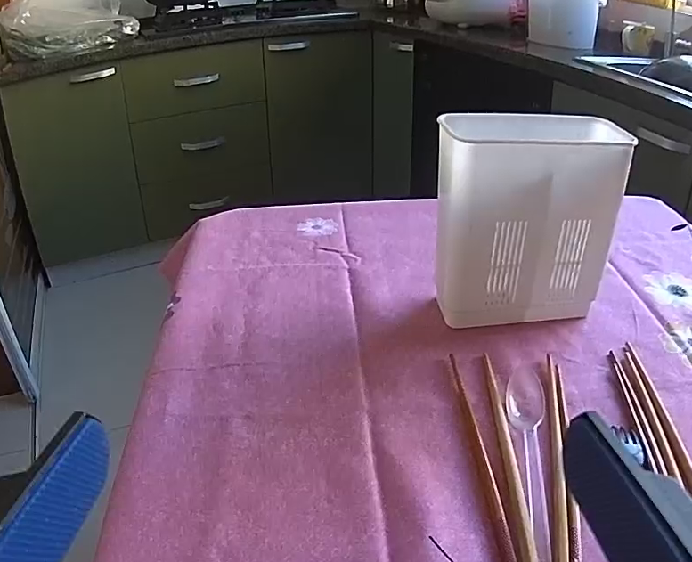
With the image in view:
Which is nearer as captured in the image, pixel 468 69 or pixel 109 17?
pixel 468 69

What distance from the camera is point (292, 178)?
6.429 ft

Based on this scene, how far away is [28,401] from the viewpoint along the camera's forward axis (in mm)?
1299

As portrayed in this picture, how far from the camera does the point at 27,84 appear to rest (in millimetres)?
1389

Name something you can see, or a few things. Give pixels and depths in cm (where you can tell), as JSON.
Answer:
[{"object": "pink flowered cloth", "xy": [303, 484], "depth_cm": 30.6}, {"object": "clear plastic spoon", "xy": [527, 410]}, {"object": "white utensil holder", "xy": [532, 216], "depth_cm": 37.3}]

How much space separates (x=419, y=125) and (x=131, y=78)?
0.926 metres

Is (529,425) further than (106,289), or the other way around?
(106,289)

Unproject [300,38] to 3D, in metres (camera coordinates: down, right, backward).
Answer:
(-0.805, -0.149, -1.695)

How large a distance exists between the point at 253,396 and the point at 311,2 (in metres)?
1.936

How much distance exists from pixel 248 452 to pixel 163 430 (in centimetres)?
6.1

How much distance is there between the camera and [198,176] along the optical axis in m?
1.802

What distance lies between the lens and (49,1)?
168.3 cm

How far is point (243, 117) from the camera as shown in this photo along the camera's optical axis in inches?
69.31

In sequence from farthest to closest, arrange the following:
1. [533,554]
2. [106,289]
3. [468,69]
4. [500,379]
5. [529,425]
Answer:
[106,289] → [468,69] → [500,379] → [529,425] → [533,554]

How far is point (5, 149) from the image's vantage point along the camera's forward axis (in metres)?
1.485

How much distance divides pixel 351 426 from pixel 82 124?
5.128ft

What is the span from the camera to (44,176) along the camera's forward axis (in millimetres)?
1563

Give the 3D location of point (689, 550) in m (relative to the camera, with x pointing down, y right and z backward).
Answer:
(0.041, 0.053, -0.064)
